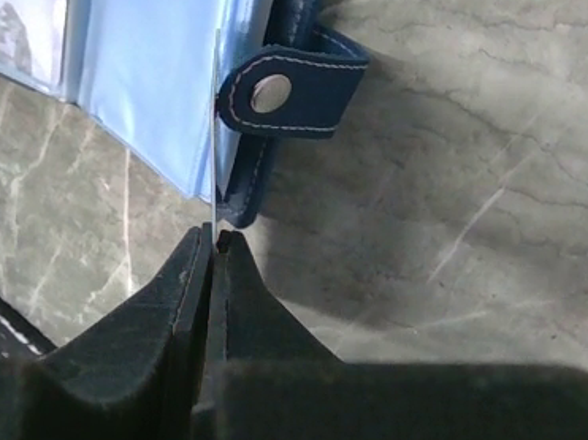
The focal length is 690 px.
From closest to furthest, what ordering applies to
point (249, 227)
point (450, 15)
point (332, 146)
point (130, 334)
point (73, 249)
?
point (130, 334) < point (450, 15) < point (332, 146) < point (249, 227) < point (73, 249)

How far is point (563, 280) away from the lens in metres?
0.156

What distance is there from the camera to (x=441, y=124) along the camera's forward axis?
160 mm

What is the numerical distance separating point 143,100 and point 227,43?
40mm

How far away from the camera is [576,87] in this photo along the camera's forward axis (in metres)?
0.141

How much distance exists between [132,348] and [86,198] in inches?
7.11

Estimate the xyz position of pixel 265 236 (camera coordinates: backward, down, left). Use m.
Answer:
(-0.203, 0.005, 0.009)

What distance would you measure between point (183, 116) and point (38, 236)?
0.412 ft

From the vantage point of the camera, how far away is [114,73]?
0.668ft

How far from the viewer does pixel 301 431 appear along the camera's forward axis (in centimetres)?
3.2

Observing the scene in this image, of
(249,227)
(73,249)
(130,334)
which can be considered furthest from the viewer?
(73,249)

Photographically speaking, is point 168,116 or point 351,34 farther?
point 168,116

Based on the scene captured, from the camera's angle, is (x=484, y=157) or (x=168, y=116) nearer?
(x=484, y=157)

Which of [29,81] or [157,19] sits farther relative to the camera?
[29,81]

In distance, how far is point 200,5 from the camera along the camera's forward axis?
16.9 centimetres

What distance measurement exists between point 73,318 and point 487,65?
0.200m

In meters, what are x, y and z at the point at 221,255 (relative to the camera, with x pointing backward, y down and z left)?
(-0.123, 0.006, 0.013)

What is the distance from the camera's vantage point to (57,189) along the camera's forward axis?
260mm

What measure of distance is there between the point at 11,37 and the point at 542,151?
17.1 cm

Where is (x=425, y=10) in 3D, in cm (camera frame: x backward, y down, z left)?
(-15.3, -4.7, -2.9)

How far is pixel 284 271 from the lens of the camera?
0.202 m

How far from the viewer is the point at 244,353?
82 mm

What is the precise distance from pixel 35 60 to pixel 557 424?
220mm
